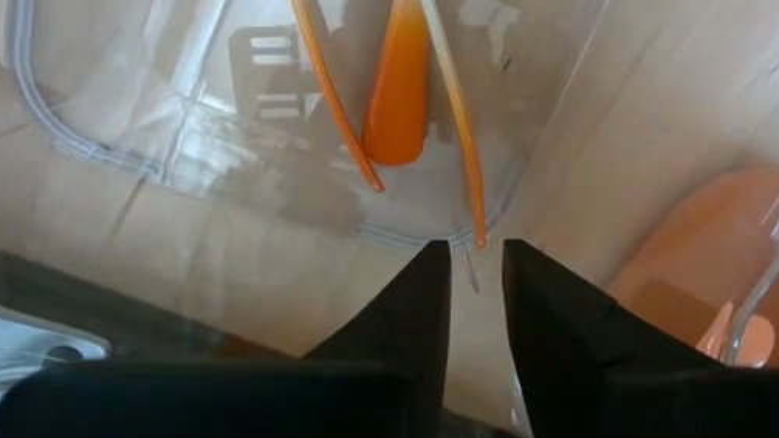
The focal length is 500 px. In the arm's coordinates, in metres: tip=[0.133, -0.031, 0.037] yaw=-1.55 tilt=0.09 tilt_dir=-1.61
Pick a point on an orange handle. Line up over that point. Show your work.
Orange handle: at (394, 136)
Going straight down, the gripper lands at: (445, 177)
Error right in the image ≈ -0.017 m
Error up in the image ≈ 0.015 m
Image right, in the arm's axes = (cos(yaw), sin(yaw)) = (cos(-1.55), sin(-1.55)) = (0.021, -1.000)
Image up, in the arm's axes = (-sin(yaw), cos(yaw)) = (1.000, 0.021)
Move = error right × image right + error up × image up = -0.017 × (0.021, -1.000) + 0.015 × (1.000, 0.021) = (0.015, 0.017) m
Target = tip + move = (0.133, -0.031) + (0.015, 0.017) = (0.148, -0.014) m
Distance to move = √(0.015² + 0.017²) = 0.023 m
Already lined up (within 0.02 m)? 0.023 ≥ 0.02, so no
